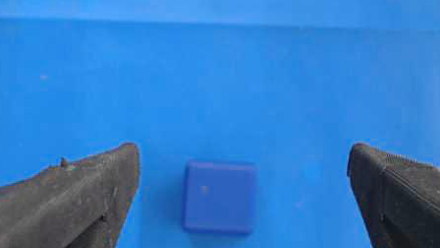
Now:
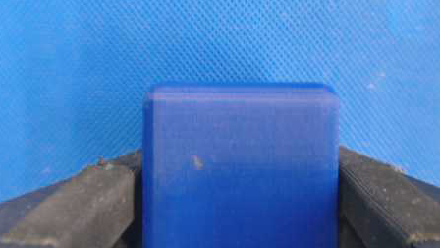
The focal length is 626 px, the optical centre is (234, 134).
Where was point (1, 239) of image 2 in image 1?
on the gripper
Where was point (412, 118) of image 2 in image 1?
[316, 225]
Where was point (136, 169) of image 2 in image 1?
on the gripper
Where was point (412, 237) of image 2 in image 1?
on the gripper
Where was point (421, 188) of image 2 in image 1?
on the gripper
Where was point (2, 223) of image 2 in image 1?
on the gripper
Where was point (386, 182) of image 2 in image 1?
on the gripper
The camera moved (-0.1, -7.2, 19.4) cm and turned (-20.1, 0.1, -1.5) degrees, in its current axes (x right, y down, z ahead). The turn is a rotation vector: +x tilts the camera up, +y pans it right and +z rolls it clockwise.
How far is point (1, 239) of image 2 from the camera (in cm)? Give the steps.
In image 1: it moves with the camera, so can't triangulate
Estimated depth ≈ 9.6 cm
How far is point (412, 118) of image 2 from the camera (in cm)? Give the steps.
In image 1: (316, 225)
Lens distortion: small
Without the rotation = (316, 225) rotated by (20.1, -0.1, 1.5) degrees = (316, 5)
Shift in y = 5 − 118 = -113 px
Pixels from centre = 5 − 134 = -129 px
Depth = (focal length × move down − pixels from centre × move ahead) ÷ shift = (626 × (-7.2) − (-129) × 19.4) ÷ (-113) = (-4507.2 − (-2502.6)) ÷ (-113) = -2004.6 ÷ (-113) = 17.7 cm
